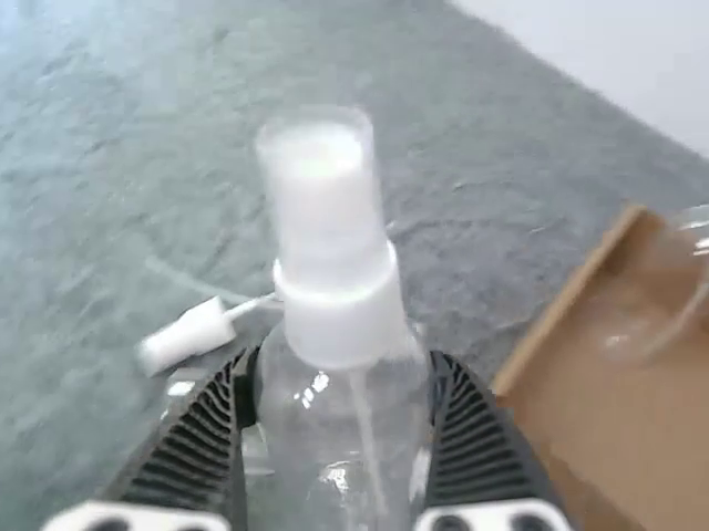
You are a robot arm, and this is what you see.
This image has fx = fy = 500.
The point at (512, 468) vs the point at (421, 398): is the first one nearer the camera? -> yes
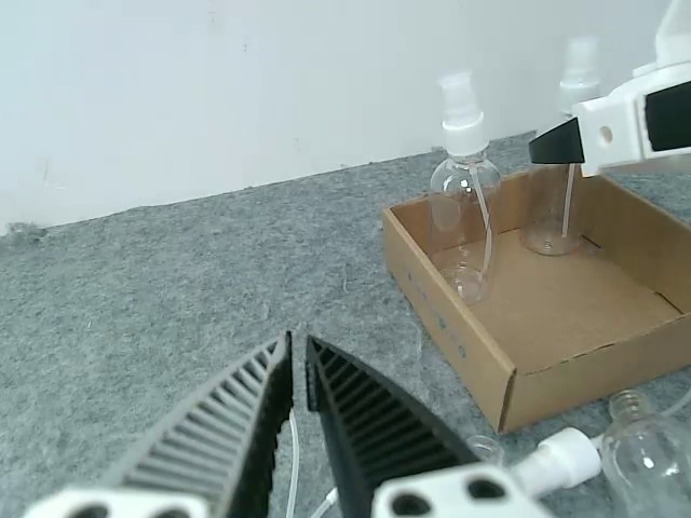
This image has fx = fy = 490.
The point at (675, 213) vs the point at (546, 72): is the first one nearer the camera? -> yes
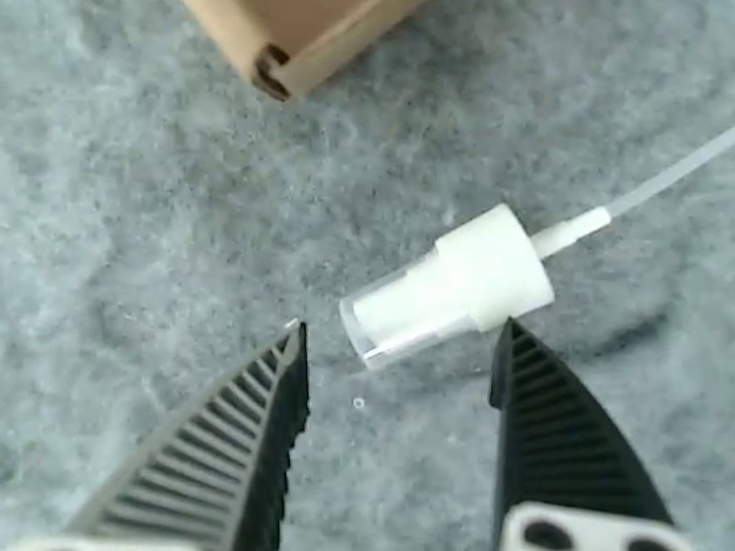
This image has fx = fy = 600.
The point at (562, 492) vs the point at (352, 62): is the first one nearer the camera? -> yes
